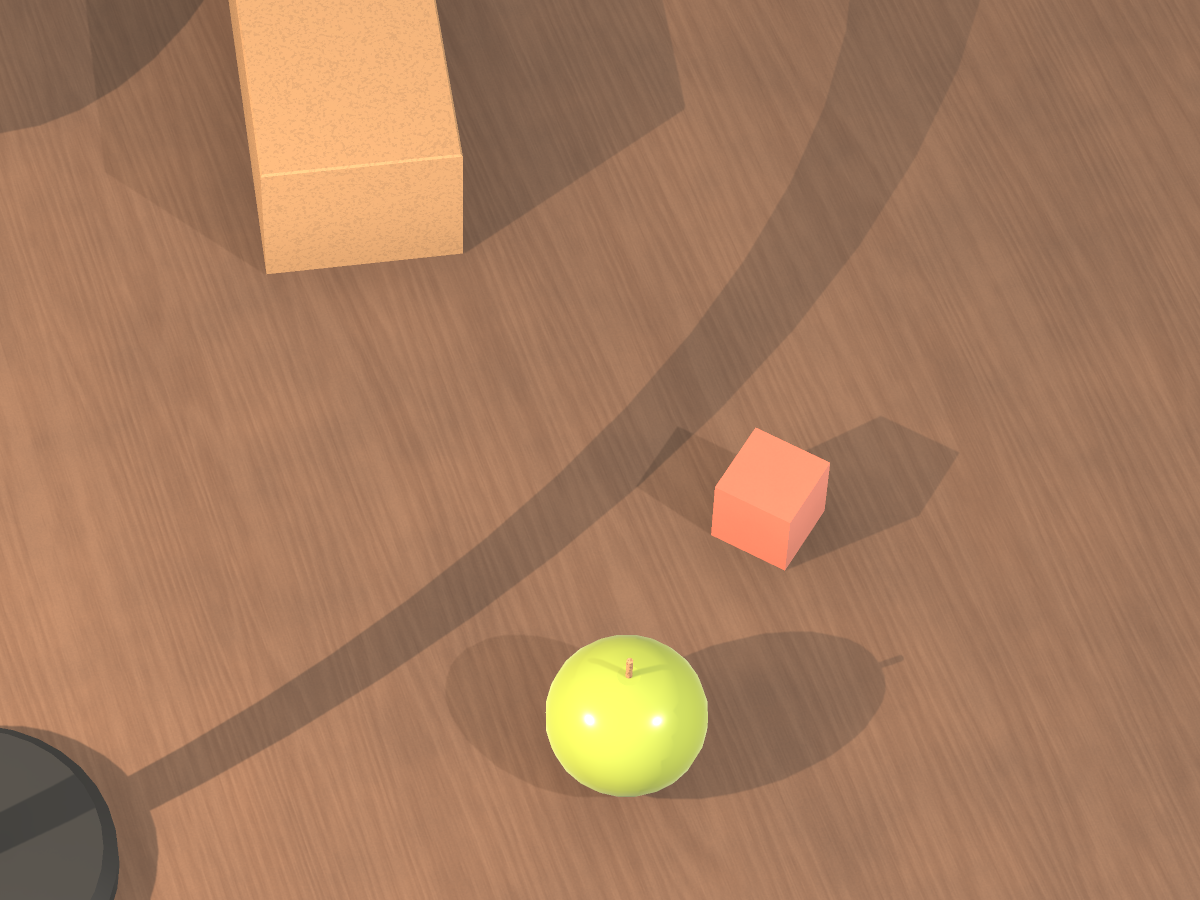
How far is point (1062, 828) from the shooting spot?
1.635 m

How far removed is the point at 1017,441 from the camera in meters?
1.737

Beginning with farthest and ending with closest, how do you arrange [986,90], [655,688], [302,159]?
1. [986,90]
2. [302,159]
3. [655,688]

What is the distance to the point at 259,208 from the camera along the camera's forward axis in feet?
5.808

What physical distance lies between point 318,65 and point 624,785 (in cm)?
33.5

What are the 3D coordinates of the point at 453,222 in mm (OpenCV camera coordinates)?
(-59, -91, 1765)

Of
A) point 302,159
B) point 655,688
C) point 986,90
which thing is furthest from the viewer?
point 986,90

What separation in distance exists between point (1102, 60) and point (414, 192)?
12.22 inches

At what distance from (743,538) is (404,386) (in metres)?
0.153

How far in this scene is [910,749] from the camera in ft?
5.425

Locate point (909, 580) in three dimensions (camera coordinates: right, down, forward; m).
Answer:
(0.119, 0.050, 1.698)

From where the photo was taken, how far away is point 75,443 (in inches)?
67.91

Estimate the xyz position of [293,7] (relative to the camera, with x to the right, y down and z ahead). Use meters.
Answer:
(-0.124, -0.178, 1.773)

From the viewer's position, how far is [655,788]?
63.62 inches

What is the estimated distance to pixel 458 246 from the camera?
1779 millimetres

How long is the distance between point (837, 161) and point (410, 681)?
0.307m

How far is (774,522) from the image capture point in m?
1.677

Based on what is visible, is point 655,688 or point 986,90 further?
point 986,90

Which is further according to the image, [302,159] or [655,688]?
[302,159]

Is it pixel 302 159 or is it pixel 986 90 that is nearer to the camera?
pixel 302 159

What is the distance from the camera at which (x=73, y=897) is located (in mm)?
1588

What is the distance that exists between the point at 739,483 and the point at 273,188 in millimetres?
221

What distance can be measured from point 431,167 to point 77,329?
15.7cm
